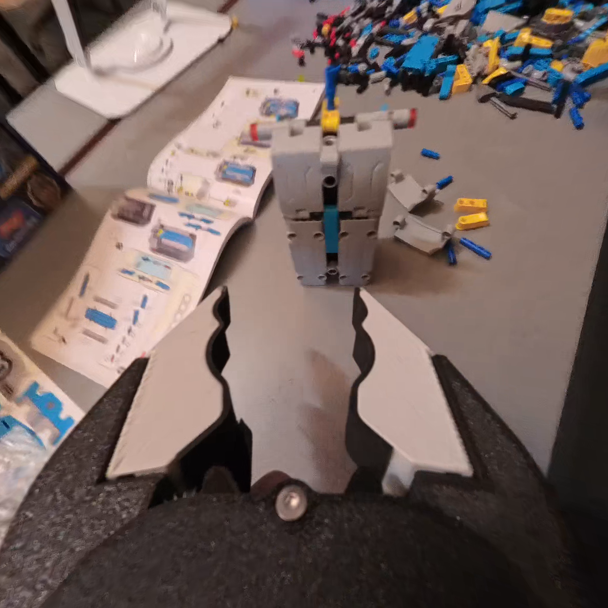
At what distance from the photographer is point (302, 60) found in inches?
13.97

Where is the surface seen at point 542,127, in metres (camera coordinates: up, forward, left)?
(0.158, 0.274, -0.216)

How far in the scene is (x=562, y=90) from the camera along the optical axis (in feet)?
0.92

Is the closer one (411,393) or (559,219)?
(411,393)

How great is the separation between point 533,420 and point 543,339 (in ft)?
0.18

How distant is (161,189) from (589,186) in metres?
0.38

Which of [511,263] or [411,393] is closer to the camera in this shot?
[411,393]

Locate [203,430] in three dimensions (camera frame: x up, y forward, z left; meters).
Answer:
(-0.030, 0.066, 0.024)

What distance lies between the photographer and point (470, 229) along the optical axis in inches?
9.40

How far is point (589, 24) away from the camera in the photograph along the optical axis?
31.3 centimetres

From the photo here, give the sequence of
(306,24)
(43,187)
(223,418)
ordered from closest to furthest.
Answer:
(223,418), (43,187), (306,24)

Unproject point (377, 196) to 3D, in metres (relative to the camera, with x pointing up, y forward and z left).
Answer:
(0.054, 0.150, -0.037)

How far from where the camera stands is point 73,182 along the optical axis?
0.32 meters

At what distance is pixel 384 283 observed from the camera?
0.745ft

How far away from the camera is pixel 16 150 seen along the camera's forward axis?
0.26 m

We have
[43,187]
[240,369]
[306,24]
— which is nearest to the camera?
[240,369]

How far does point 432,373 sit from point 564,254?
21.4 cm

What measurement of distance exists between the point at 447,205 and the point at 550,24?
0.24 metres

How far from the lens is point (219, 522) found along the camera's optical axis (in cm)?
4.7

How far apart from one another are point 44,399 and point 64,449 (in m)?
0.22

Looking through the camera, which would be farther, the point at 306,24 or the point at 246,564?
the point at 306,24

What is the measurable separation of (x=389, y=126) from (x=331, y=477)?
194 millimetres

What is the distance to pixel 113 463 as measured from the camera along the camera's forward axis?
5.9 cm
